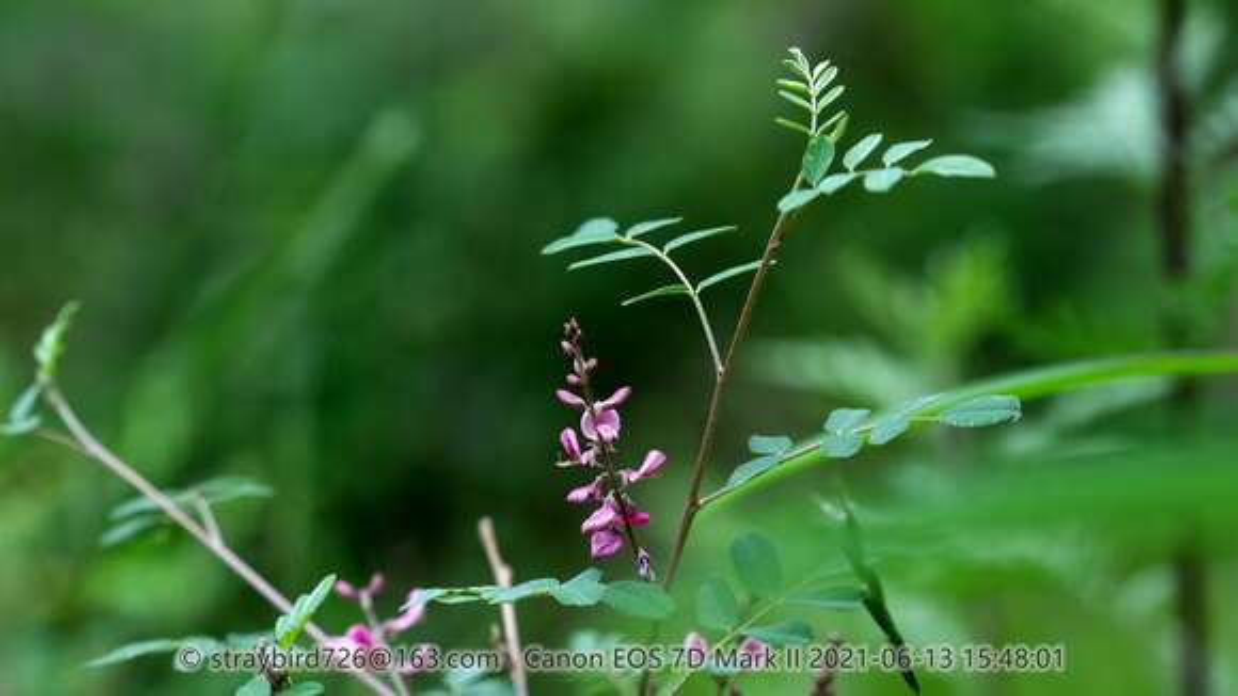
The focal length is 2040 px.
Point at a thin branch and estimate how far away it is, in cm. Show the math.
Location: (720, 389)
Endpoints: (664, 581), (797, 176)
Apparent size = sqrt((797 - 664)**2 + (581 - 176)**2) = 426 px
Physical size ~ 7.1 cm
Depth = focal length * physical size / apparent size = 2040 * 7.1 / 426 = 34.0 cm
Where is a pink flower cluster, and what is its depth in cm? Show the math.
Location: (602, 460)
Endpoints: (570, 321), (643, 577)
Apparent size = sqrt((643 - 570)**2 + (577 - 321)**2) = 266 px
Physical size ~ 4.6 cm
Depth = focal length * physical size / apparent size = 2040 * 4.6 / 266 = 35.3 cm
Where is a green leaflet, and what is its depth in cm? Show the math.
Location: (585, 235)
Endpoints: (543, 250), (617, 225)
Apparent size = sqrt((617 - 543)**2 + (250 - 225)**2) = 78 px
Physical size ~ 1.5 cm
Depth = focal length * physical size / apparent size = 2040 * 1.5 / 78 = 39.2 cm
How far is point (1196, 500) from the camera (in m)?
0.287
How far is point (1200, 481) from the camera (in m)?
0.290
